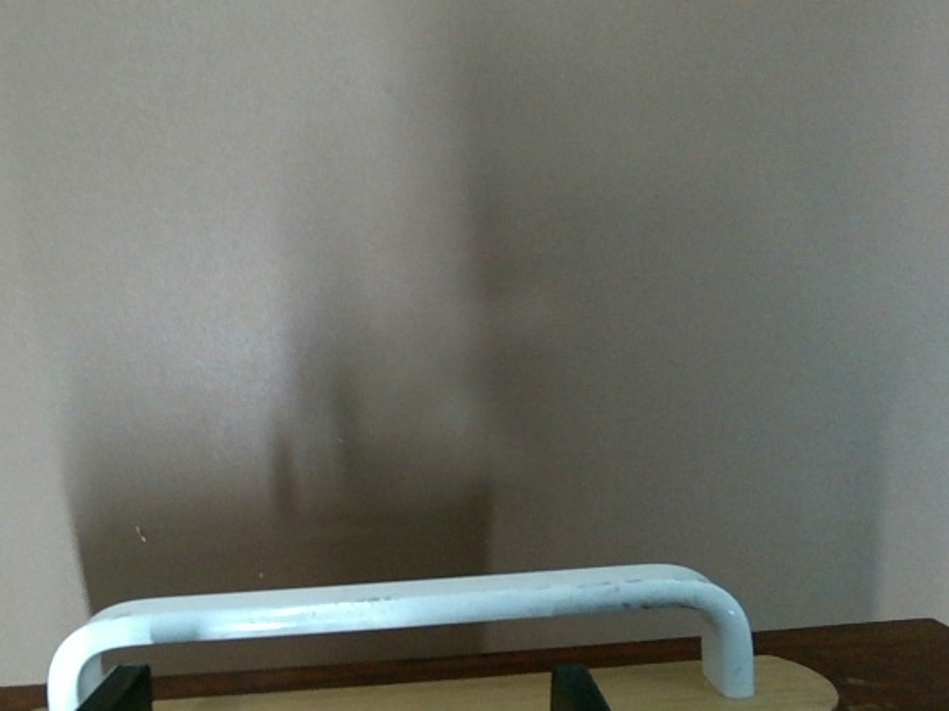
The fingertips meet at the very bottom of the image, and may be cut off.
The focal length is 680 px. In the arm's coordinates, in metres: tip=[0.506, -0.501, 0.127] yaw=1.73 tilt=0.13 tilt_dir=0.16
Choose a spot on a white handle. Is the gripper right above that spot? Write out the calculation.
White handle: at (391, 605)
Going straight down, the gripper lands at: (369, 502)
Error right in the picture ≈ 0.010 m
Error up in the picture ≈ 0.022 m, after correcting for the viewing angle (in raw pixels, the point is below the landing spot)
Picture right, in the arm's axes = (cos(yaw), sin(yaw)) = (cos(1.73), sin(1.73)) = (-0.159, 0.987)
Picture up, in the arm's axes = (-sin(yaw), cos(yaw)) = (-0.987, -0.159)
Move = error right · picture right + error up · picture up = 0.010 · (-0.159, 0.987) + 0.022 · (-0.987, -0.159) = (-0.023, 0.006) m
New position = tip + move = (0.506, -0.501) + (-0.023, 0.006) = (0.483, -0.495) m
Length of the move = √((-0.023)² + 0.006²) = 0.024 m
Lined up (within 0.02 m)? 0.024 ≥ 0.02, so no
